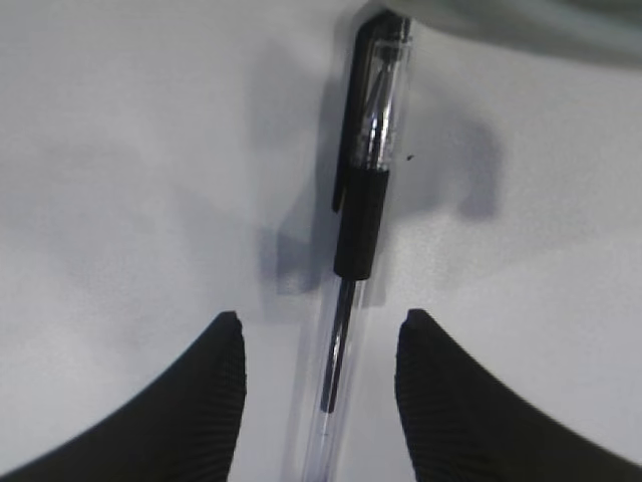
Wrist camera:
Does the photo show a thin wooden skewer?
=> No.
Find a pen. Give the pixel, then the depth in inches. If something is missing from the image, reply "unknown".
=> (360, 231), 5 inches
